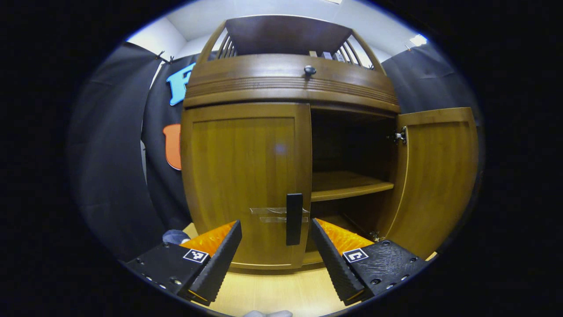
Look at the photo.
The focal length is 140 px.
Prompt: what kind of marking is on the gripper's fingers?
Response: each finger has a small black and white square marker, like a printed tag.

Prompt: Does the shoe cabinet located at <290, 145> sit beyond the 40 cm mark from the camera? Yes or no?
Response: no

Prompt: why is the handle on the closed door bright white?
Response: it isn't white, the handle on that door is black.

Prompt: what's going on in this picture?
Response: a gripper is facing a brown wooden cabinet, seen through a round fisheye lens. one side of the cabinet is open and shows shelving inside, while the other side is shut. dark curtain-like material hangs around it, with a blue shape and an orange one on the left.

Prompt: Less than 10 cm from the camera: is that where point <283, 96> is? Yes or no?
Response: no

